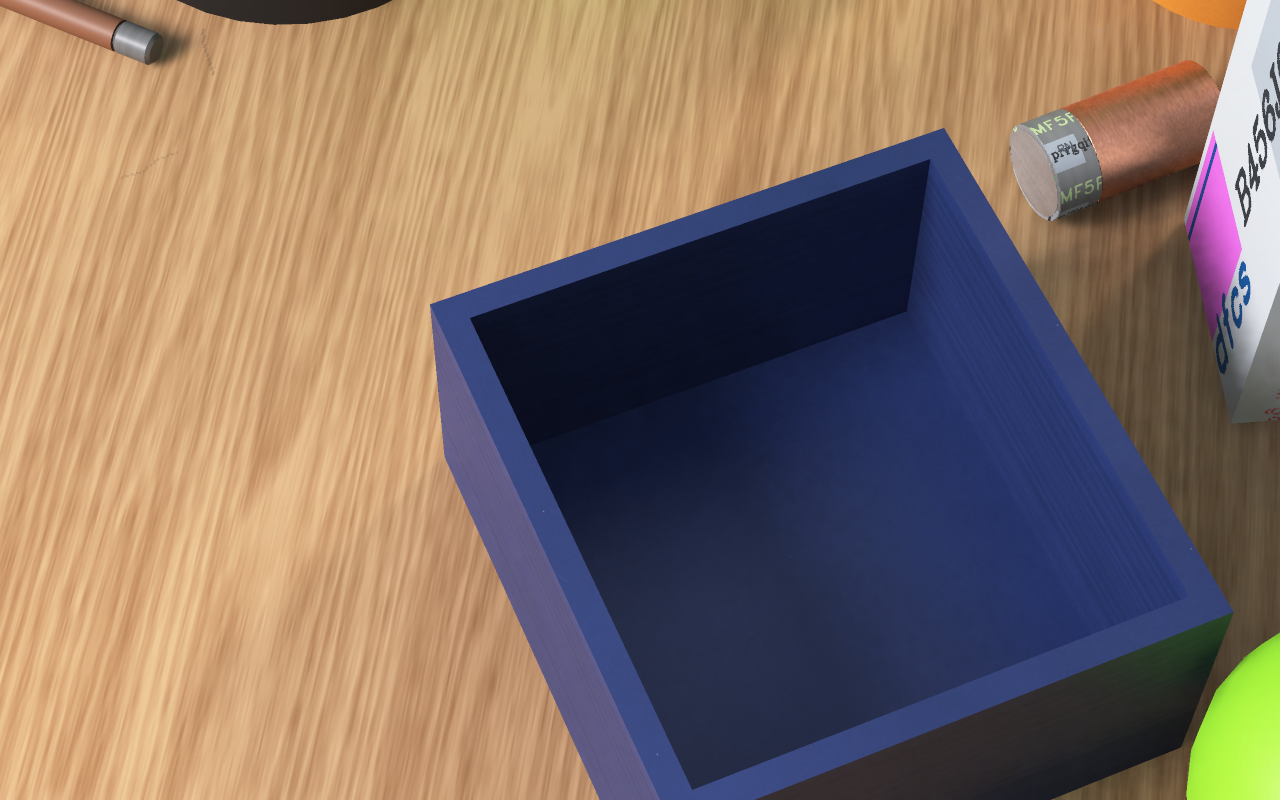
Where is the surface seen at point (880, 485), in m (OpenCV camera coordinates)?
(0.058, 0.021, 0.700)

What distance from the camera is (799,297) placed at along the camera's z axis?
2.295ft

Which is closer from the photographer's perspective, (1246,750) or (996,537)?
(1246,750)

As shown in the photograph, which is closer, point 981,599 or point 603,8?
point 981,599

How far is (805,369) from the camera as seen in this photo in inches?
28.24

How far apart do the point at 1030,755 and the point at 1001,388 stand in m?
0.093

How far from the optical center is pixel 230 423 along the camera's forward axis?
2.333 ft

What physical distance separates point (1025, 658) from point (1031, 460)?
0.151 ft

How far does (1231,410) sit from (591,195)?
0.560 feet

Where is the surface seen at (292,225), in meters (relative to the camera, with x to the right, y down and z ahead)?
(-0.089, -0.045, 0.743)

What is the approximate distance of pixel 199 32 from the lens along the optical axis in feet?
2.545

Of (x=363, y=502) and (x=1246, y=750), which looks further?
(x=363, y=502)

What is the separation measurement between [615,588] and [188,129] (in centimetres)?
17.7

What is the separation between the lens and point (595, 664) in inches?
23.81

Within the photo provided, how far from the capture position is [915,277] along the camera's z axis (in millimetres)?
711

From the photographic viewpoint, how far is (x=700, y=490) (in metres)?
0.699

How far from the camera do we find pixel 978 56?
774 mm
